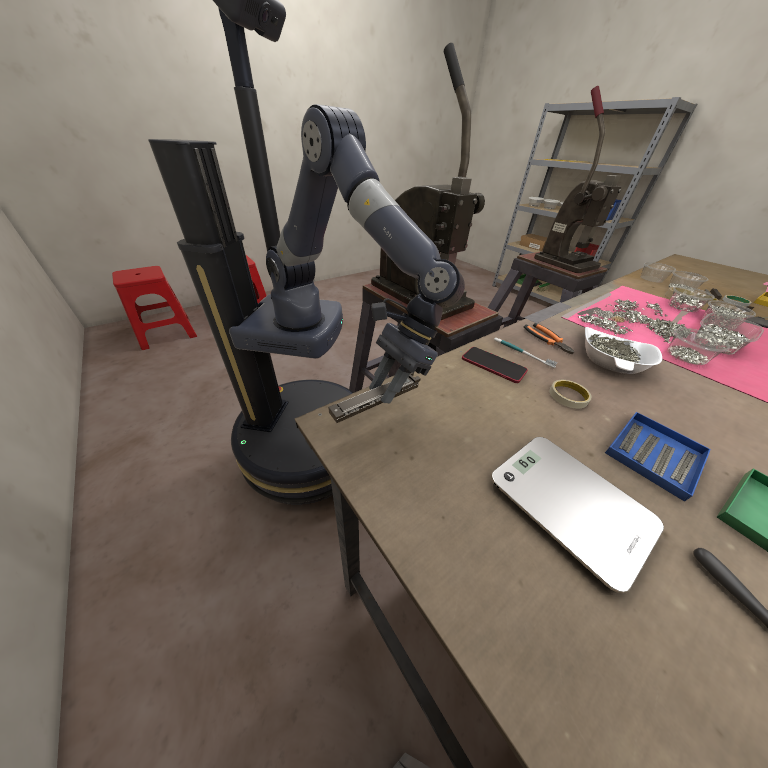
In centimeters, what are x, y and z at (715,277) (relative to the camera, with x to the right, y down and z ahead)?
(169.6, -54.5, 147.8)

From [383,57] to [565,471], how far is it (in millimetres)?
3500

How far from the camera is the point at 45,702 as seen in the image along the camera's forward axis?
745 millimetres

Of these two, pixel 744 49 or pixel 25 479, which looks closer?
pixel 25 479

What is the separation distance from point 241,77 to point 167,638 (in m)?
1.573

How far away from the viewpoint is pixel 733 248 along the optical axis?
2.081m

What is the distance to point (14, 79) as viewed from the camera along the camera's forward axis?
60.10 inches

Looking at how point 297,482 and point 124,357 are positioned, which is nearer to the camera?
point 297,482

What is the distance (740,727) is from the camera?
30.5 centimetres

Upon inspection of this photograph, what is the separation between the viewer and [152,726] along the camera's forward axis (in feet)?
2.496

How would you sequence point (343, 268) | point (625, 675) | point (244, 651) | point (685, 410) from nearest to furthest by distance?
point (625, 675) < point (685, 410) < point (244, 651) < point (343, 268)

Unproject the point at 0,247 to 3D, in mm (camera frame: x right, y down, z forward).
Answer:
(-2013, -717, 1517)

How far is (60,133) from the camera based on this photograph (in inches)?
66.88

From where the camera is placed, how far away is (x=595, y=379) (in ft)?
2.505

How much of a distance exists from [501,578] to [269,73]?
125.06 inches

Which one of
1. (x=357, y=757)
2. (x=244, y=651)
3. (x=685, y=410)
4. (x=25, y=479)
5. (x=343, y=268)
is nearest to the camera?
(x=685, y=410)

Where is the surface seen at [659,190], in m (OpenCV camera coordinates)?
(2.164, -1.520, 2.269)

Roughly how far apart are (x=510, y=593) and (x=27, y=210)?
120.20 inches

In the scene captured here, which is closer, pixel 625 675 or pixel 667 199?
pixel 625 675

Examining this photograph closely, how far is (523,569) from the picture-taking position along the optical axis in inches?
16.15

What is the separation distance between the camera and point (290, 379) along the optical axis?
1869mm

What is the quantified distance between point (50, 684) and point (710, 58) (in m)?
4.356

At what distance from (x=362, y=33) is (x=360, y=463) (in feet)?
11.101
